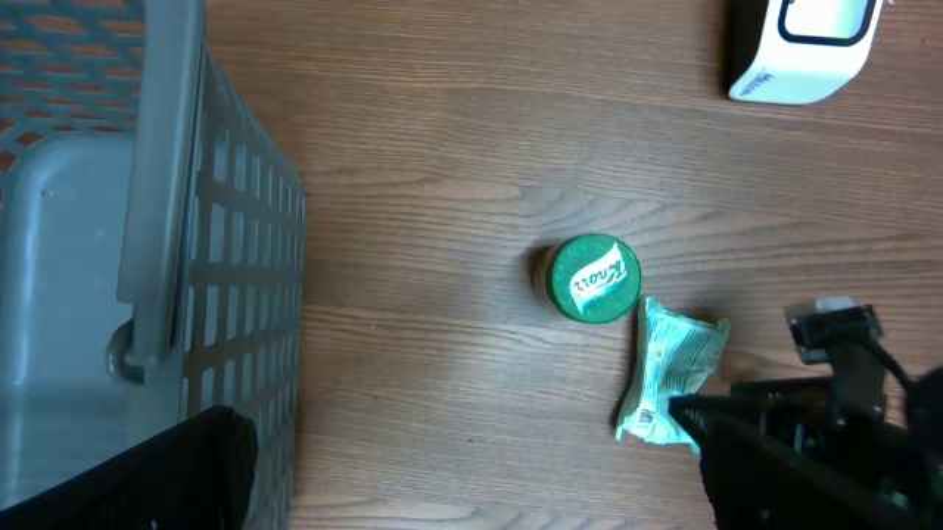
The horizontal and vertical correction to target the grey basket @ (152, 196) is 9.9 cm to the left and 2.6 cm up.
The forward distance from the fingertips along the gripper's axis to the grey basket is 7.2 cm.
